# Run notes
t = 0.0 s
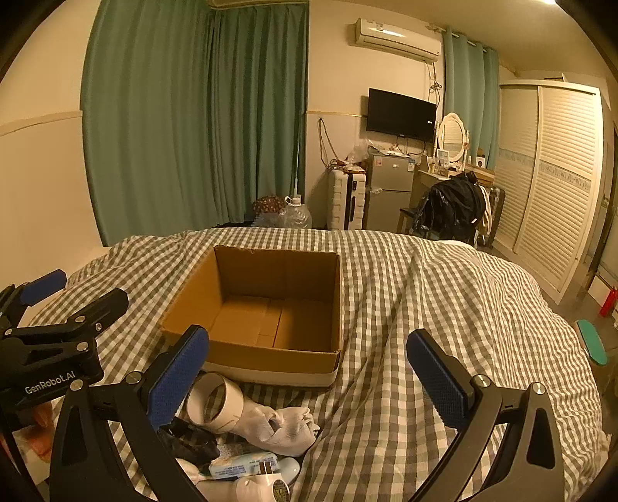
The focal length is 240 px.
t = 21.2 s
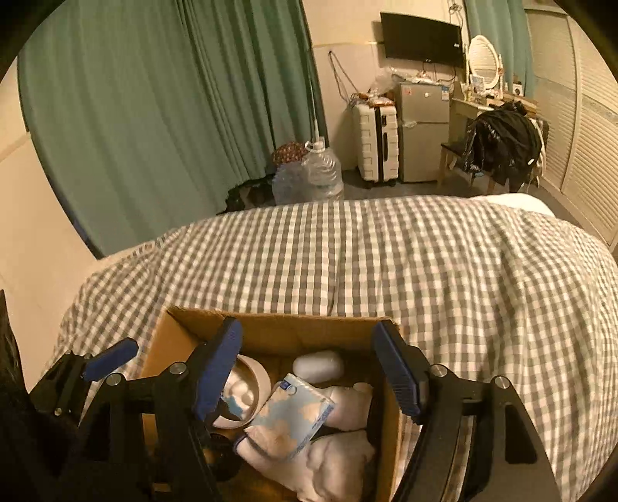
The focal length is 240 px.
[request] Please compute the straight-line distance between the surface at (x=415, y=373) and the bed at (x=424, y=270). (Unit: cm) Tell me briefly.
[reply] approx 22.0 cm
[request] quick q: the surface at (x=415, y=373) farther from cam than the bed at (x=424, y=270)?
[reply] No.
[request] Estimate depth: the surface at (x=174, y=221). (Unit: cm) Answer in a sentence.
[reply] It's about 116.6 cm away.
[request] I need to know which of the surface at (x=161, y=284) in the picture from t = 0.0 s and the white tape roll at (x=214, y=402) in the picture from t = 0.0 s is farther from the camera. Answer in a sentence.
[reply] The surface at (x=161, y=284) in the picture from t = 0.0 s is further.
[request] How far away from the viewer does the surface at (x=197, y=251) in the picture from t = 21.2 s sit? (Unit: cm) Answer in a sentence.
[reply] I'd estimate 38.9 cm.
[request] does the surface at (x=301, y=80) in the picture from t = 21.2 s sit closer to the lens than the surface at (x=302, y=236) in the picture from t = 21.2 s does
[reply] No.
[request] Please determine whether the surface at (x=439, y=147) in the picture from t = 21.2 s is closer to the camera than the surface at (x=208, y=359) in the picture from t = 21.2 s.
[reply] No.
